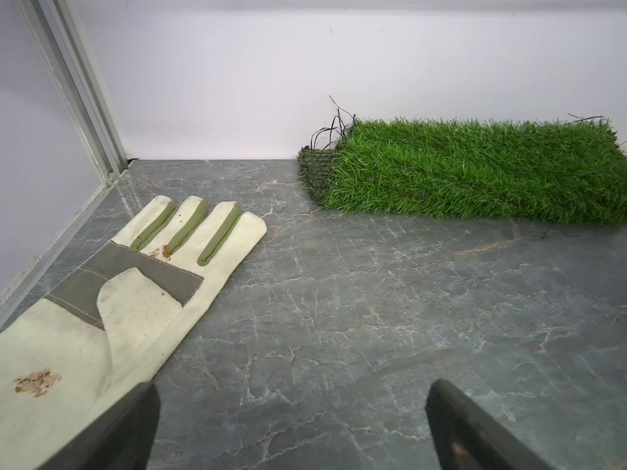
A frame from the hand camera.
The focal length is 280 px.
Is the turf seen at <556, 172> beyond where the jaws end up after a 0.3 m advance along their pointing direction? no
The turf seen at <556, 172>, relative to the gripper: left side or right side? right
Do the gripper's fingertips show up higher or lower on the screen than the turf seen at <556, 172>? lower
